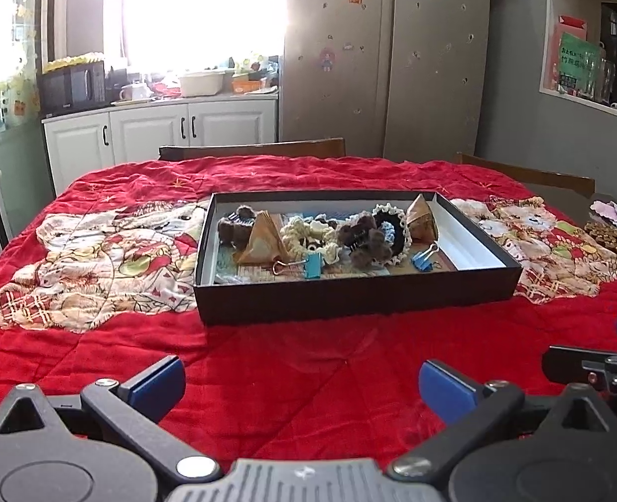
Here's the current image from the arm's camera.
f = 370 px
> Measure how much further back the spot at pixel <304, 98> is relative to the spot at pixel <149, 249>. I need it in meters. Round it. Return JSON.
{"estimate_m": 1.03}
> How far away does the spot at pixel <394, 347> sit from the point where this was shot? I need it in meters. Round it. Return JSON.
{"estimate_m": 0.29}
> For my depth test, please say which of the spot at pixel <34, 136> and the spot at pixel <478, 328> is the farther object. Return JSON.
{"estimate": "spot at pixel <34, 136>"}
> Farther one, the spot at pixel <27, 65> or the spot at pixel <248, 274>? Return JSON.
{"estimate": "spot at pixel <27, 65>"}
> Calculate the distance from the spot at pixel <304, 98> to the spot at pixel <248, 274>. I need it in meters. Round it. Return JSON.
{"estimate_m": 1.26}
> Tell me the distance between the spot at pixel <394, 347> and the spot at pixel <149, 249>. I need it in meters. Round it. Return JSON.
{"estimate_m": 0.30}
